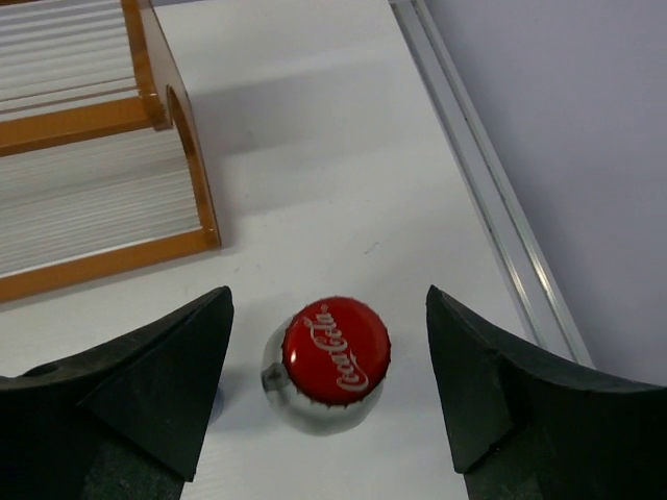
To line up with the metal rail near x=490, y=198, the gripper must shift right.
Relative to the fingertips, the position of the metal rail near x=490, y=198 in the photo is higher.
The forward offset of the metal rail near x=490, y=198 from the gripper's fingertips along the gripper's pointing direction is 255 mm.
